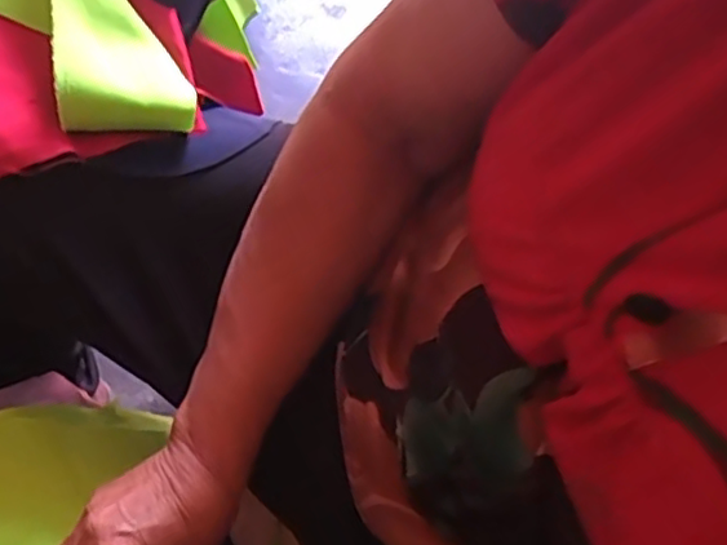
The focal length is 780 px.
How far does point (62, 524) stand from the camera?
45.5 centimetres

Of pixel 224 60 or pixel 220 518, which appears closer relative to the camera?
pixel 220 518

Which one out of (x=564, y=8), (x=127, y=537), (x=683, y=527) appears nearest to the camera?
(x=683, y=527)

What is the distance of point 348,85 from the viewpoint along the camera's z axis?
380 millimetres

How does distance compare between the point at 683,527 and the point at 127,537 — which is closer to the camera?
the point at 683,527

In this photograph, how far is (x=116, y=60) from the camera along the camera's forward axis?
1.424 ft

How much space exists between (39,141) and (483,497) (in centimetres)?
29.6

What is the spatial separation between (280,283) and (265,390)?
0.196 feet

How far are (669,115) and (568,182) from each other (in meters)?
0.037

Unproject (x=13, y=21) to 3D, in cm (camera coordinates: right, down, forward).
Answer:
(-22.3, -16.0, 47.2)

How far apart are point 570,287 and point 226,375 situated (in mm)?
198

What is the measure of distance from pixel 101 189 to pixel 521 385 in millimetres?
250

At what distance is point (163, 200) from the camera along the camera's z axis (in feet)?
1.455

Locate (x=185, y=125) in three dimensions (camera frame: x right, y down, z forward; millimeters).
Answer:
(-106, -85, 450)

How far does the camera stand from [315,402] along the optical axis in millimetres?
539

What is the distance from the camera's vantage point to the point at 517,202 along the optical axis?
0.296m

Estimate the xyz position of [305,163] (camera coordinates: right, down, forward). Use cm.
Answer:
(-3.1, -5.3, 38.9)

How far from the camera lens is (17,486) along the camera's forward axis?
0.460 meters

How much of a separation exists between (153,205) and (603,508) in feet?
0.929

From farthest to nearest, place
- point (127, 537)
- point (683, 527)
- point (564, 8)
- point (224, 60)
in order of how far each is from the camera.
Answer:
point (224, 60) > point (127, 537) > point (564, 8) > point (683, 527)

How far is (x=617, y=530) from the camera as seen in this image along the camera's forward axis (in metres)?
0.291

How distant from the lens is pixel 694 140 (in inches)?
9.46

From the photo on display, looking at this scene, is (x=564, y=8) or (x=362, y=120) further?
(x=362, y=120)
